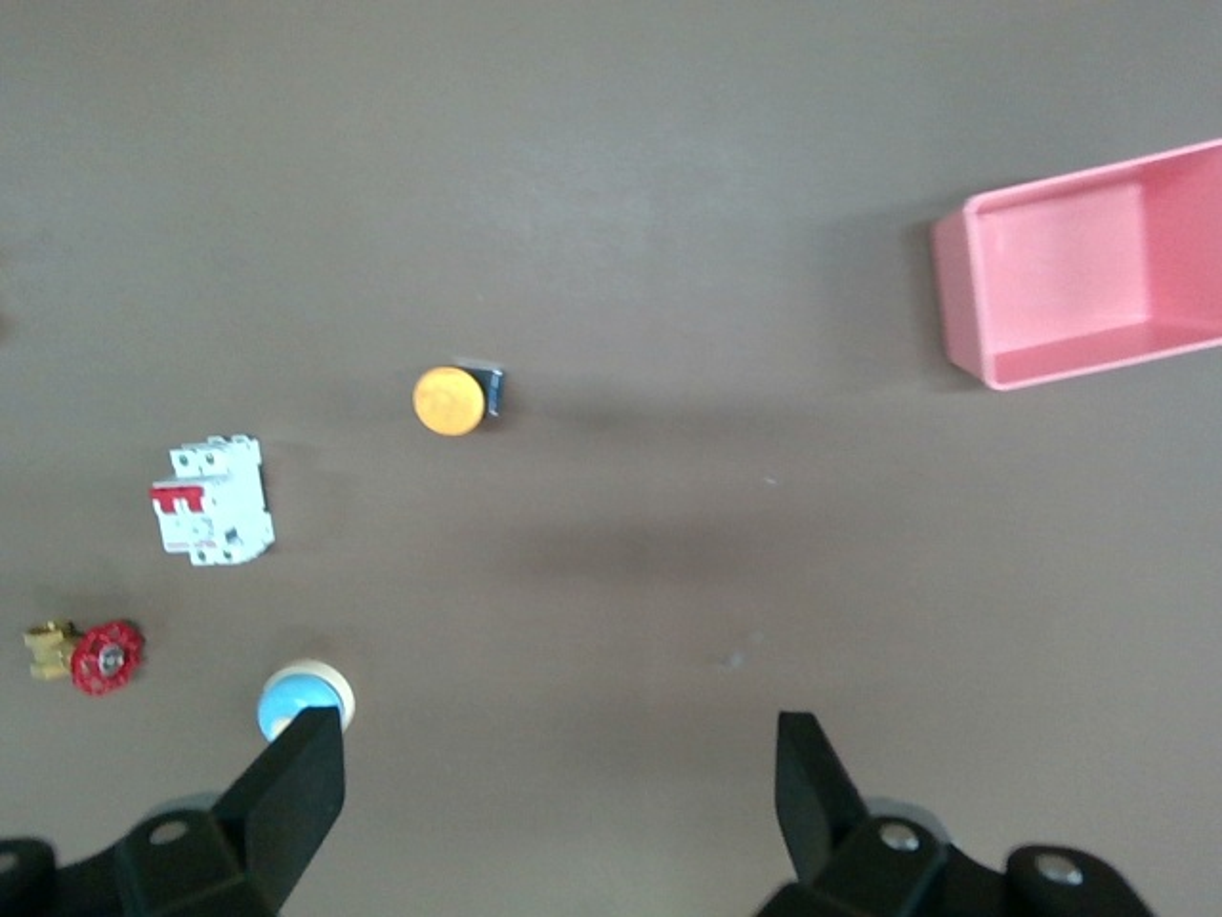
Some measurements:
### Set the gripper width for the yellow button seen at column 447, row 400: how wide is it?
4.1 cm

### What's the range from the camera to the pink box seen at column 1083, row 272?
47.0 cm

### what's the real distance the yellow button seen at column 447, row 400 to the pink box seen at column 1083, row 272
40.8 cm

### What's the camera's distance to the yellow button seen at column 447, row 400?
42.1 cm

